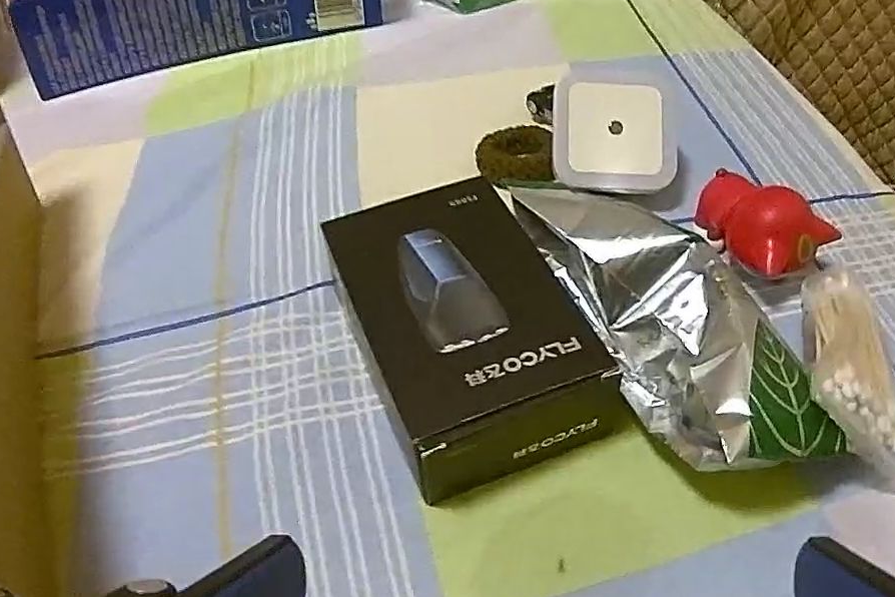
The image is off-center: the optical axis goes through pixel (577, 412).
Q1. x, y, z in centimetres of the red toy relative to the camera (x right, y down, z forward)?
A1. (10.1, -6.2, 33.4)

